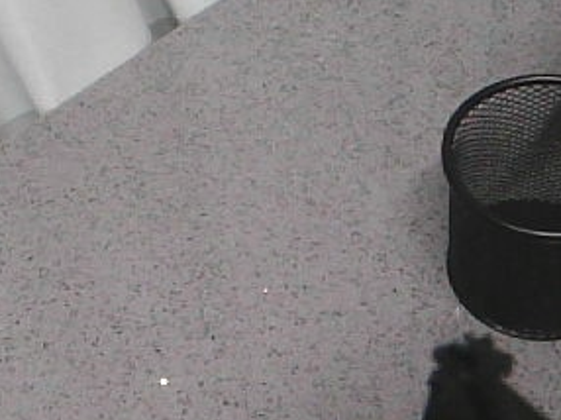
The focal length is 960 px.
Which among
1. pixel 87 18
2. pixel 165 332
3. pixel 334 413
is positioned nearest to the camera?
pixel 334 413

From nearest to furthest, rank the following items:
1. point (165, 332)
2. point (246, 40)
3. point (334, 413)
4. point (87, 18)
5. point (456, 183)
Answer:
1. point (456, 183)
2. point (334, 413)
3. point (165, 332)
4. point (87, 18)
5. point (246, 40)

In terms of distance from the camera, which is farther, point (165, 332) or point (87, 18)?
point (87, 18)

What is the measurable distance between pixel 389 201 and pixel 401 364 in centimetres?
9.8

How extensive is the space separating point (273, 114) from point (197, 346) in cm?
15.9

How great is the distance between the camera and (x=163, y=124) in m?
0.593

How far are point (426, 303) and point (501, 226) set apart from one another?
3.79 inches

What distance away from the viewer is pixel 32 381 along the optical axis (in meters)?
0.499

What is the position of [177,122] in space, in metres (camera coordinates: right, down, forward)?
(-0.063, -0.054, 0.593)

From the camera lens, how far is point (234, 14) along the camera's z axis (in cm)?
64.2

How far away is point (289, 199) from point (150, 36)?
17.0 centimetres

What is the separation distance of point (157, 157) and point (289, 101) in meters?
0.088

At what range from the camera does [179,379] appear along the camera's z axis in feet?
1.618

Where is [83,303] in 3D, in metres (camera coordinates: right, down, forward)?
(-0.107, 0.051, 0.524)

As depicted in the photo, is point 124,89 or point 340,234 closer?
point 340,234

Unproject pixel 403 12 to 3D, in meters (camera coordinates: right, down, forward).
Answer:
(0.078, -0.127, 0.626)

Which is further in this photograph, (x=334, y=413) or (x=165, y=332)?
(x=165, y=332)

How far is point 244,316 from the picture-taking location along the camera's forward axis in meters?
0.511

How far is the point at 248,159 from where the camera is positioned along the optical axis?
571mm

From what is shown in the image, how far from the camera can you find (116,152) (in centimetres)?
58.3

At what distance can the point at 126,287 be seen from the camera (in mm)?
527

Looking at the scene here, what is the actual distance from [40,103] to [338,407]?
0.272 meters

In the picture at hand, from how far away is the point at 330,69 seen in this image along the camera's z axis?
605 mm
